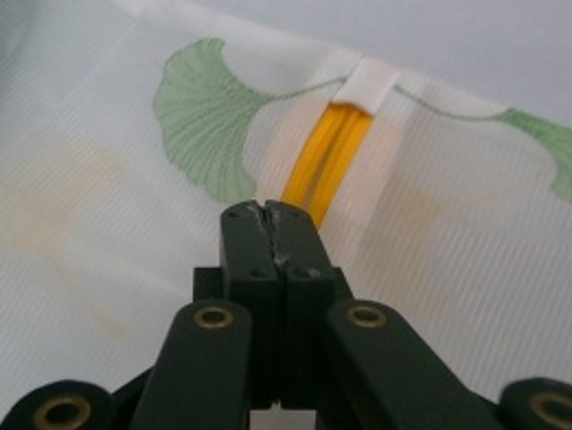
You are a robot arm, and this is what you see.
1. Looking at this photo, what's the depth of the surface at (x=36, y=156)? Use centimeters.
Around 13.4cm
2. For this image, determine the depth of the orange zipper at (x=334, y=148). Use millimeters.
Around 135mm
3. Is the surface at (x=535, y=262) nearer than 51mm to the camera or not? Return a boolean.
False
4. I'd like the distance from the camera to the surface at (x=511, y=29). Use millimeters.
Around 151mm
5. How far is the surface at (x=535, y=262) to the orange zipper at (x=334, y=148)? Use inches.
Around 2.2in
